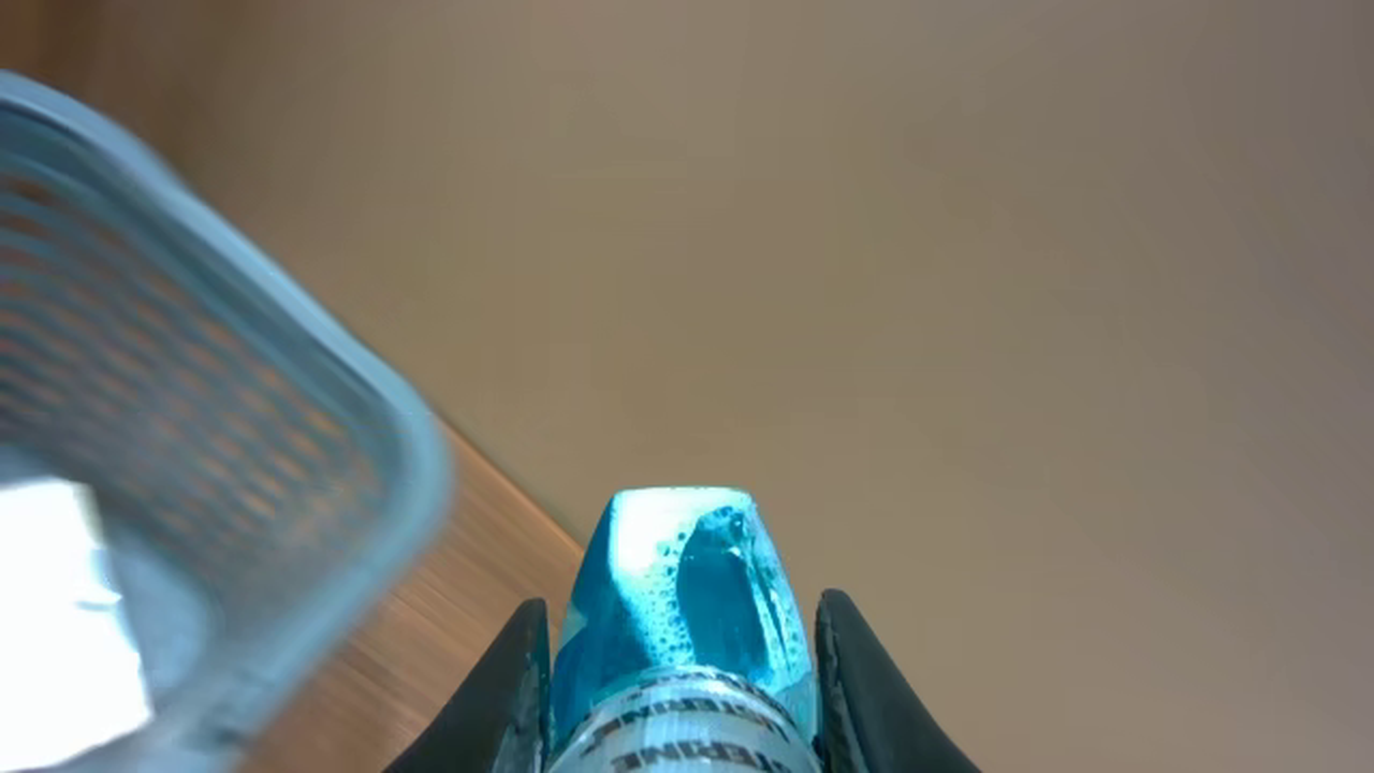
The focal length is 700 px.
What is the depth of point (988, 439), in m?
0.579
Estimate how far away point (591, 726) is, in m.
0.071
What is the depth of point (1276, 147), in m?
0.426
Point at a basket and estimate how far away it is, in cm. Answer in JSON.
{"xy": [198, 398], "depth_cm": 38.1}
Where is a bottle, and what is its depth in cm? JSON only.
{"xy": [683, 675], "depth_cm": 7.2}
